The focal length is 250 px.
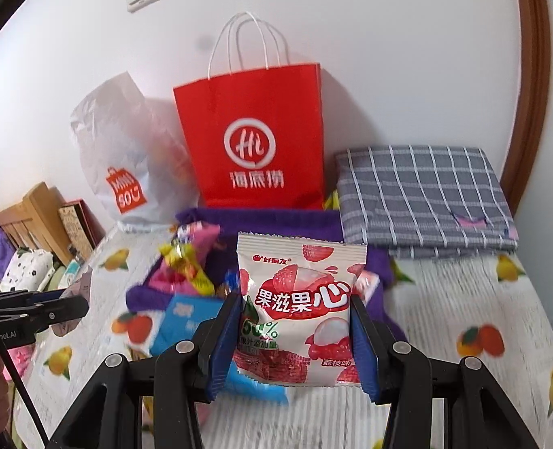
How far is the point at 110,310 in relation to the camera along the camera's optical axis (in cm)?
33.1

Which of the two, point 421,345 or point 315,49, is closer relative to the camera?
point 421,345

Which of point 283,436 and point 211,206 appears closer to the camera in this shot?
point 283,436

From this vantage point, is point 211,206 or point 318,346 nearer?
point 318,346

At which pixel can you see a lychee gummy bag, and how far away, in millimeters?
(296,312), 98 millimeters

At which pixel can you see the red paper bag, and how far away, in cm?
(254,142), 37.5 cm

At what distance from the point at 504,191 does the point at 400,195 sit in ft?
1.14

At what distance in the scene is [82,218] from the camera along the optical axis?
2.236 feet

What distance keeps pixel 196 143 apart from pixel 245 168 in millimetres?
95

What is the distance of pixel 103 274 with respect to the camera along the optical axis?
0.40 m

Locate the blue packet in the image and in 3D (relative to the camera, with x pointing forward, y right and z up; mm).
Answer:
(185, 320), at (244, -100, -103)

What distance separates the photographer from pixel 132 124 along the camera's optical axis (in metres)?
0.35

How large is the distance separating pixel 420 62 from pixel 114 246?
72.1 cm

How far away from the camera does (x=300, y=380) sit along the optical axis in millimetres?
91

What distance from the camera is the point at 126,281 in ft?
1.26

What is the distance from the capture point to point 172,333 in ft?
0.77

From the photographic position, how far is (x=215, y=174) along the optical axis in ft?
1.40

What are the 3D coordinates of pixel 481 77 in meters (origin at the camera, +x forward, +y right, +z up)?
(0.301, 0.398, 0.304)

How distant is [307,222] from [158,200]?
0.922 feet

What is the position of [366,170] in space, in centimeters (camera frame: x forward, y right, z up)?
(43.5, 16.5, 10.2)
